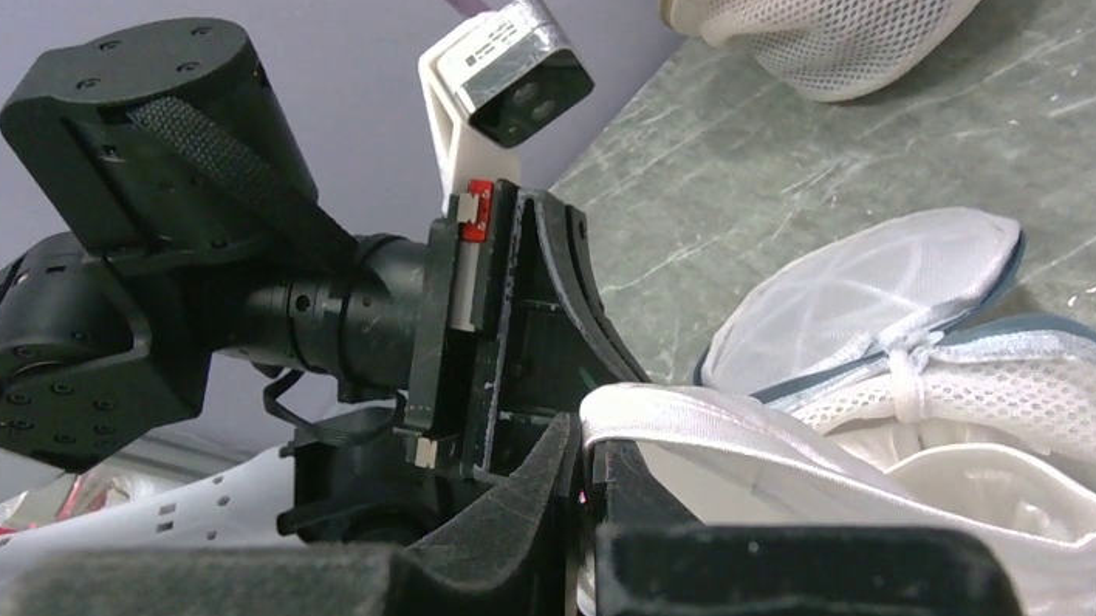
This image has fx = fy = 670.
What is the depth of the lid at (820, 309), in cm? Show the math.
Physical size ≈ 15.5 cm
Opposite edges: (706, 351), (1022, 237)
Size in the image = √((1022 − 706)² + (351 − 237)²) = 336 px
Depth = focal length × physical size / size in the image = 670 × 15.5 / 336 = 30.9 cm
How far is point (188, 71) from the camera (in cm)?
19.1
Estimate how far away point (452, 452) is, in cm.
22.4
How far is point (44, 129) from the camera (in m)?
0.185
